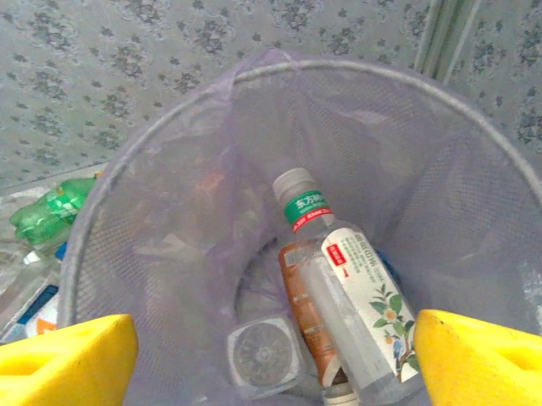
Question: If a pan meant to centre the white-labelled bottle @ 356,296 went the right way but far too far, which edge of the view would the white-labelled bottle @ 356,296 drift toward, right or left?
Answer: left

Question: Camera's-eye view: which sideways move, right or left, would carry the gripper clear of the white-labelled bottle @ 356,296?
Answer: left

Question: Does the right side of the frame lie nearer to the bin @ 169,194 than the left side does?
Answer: no

